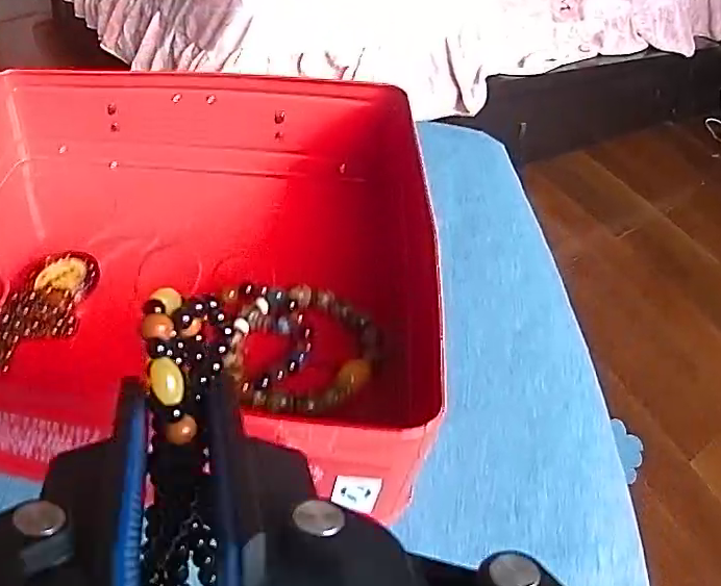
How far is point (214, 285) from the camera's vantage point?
308 millimetres

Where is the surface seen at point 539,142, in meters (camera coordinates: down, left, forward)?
(-0.322, -0.414, 1.375)

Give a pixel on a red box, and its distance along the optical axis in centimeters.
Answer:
[278, 110], 35.3 centimeters

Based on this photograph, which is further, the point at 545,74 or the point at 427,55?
the point at 545,74

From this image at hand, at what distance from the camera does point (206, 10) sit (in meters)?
0.881

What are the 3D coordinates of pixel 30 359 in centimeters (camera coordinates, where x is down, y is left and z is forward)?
(3.2, 14.4, 25.6)

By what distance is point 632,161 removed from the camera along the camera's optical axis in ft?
4.971

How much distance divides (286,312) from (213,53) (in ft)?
2.332

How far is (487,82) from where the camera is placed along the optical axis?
113.8cm

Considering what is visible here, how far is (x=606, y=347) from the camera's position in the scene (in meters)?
1.043

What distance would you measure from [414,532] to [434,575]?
0.164 m

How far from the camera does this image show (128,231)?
0.330 metres

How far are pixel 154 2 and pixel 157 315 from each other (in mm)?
1082

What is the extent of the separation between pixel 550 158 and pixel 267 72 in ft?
2.630

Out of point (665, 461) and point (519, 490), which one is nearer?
point (519, 490)

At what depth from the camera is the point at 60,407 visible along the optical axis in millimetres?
180

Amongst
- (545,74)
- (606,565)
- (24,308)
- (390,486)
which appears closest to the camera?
(390,486)

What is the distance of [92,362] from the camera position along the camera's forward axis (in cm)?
26.3
